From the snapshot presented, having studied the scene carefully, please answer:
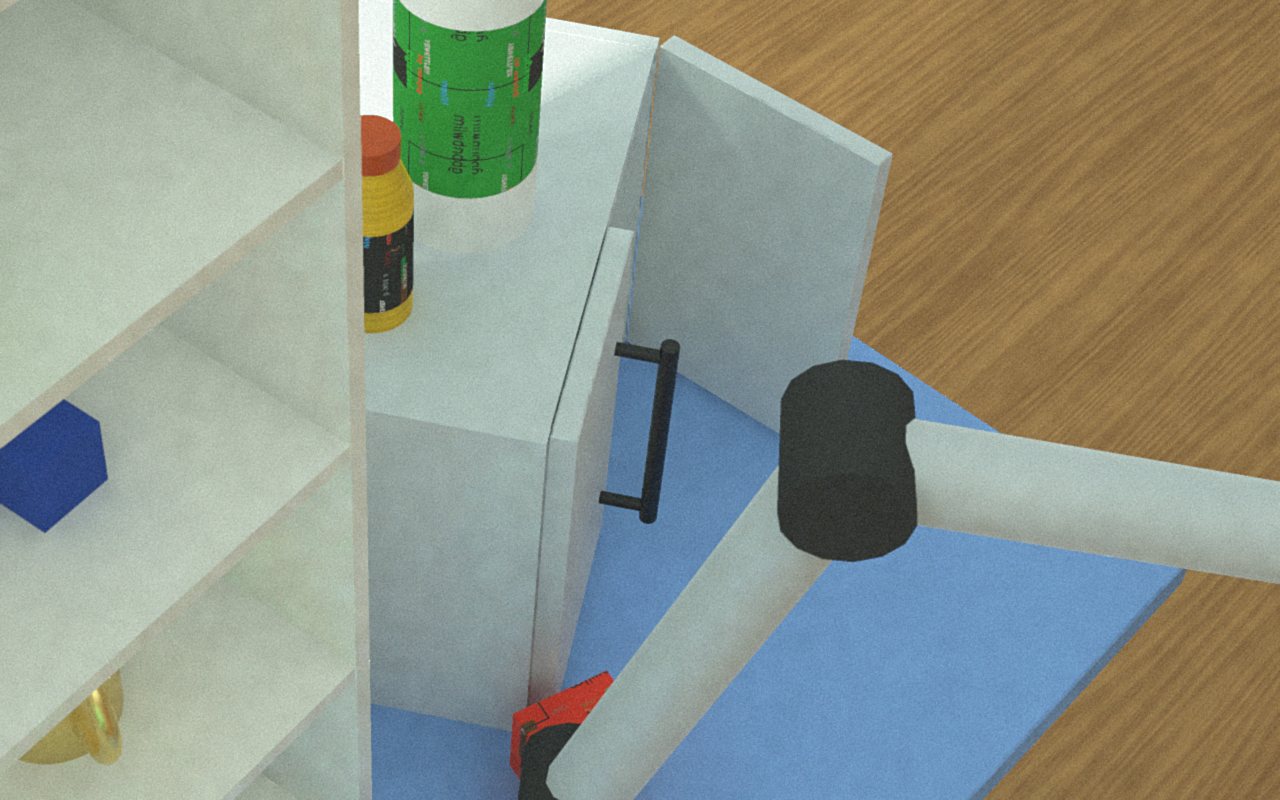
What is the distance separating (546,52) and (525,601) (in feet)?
1.069

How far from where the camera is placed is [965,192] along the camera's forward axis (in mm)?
2950

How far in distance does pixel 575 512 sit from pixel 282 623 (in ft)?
0.539

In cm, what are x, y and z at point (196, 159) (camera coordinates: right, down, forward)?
(-16.7, -9.1, 84.2)

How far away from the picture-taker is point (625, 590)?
1367mm

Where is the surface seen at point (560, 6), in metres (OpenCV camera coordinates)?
(-0.112, -0.552, 3.139)

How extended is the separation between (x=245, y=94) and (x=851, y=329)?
0.585m

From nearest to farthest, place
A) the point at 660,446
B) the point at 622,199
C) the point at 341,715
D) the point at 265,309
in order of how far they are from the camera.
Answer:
1. the point at 265,309
2. the point at 341,715
3. the point at 660,446
4. the point at 622,199

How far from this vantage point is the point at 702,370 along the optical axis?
146.9 cm

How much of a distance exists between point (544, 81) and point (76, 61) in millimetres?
443

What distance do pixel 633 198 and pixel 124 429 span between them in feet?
1.642

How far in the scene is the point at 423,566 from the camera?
46.91 inches

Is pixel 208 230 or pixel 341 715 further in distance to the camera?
pixel 341 715

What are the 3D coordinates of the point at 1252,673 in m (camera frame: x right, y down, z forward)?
(0.675, 0.301, 2.465)

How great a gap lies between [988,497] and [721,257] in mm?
493

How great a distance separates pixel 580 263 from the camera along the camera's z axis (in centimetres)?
118.6

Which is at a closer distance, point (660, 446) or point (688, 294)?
point (660, 446)

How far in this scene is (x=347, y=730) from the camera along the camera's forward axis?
1148mm

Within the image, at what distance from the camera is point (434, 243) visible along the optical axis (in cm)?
118.2

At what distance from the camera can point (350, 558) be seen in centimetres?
103.5

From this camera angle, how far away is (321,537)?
1.040 metres

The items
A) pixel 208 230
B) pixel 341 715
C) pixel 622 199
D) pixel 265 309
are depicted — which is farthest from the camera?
pixel 622 199

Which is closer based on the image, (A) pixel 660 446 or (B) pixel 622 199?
(A) pixel 660 446
